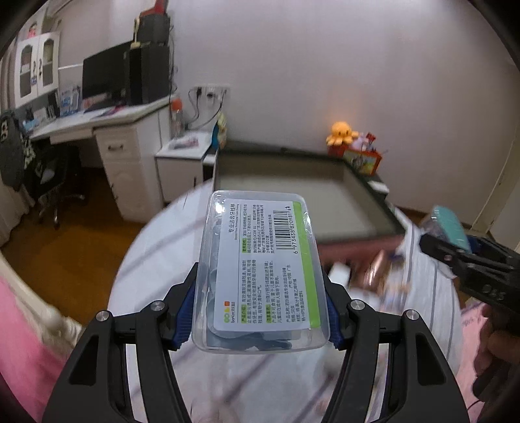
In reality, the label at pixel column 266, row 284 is 5 cm wide.
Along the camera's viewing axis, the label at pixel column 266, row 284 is 8 cm out.
